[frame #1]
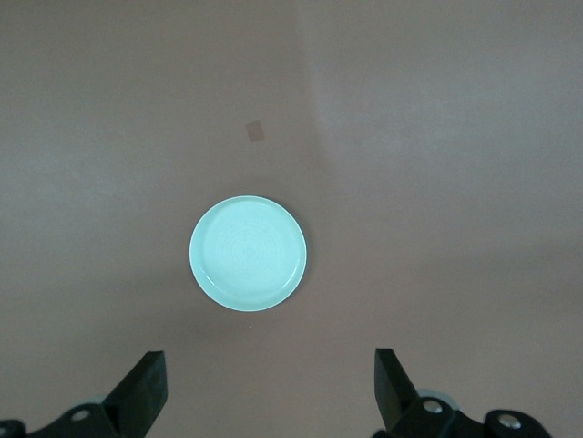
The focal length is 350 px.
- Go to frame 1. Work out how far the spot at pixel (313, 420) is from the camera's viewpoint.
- 23.5 in
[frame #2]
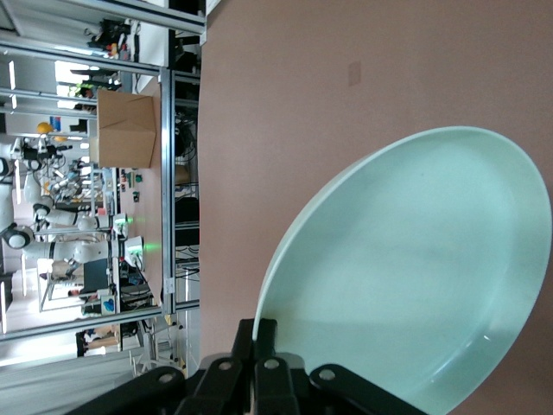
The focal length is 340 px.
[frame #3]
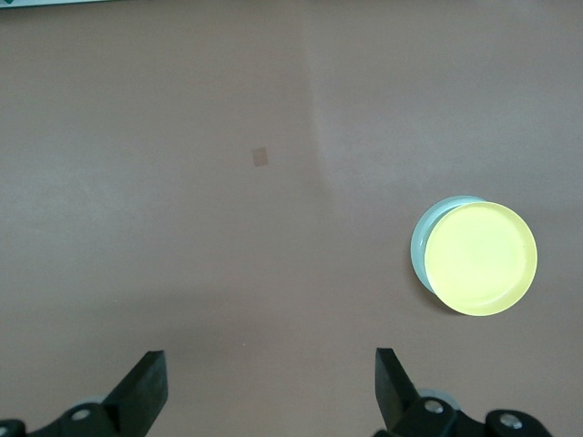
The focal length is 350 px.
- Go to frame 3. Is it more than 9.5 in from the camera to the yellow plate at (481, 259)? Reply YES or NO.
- YES
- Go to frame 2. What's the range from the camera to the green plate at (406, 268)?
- 7.1 in
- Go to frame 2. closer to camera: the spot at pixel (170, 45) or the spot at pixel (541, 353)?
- the spot at pixel (541, 353)
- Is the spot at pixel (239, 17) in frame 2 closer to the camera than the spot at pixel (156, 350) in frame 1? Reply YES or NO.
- NO
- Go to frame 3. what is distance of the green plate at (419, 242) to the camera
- 22.7 in
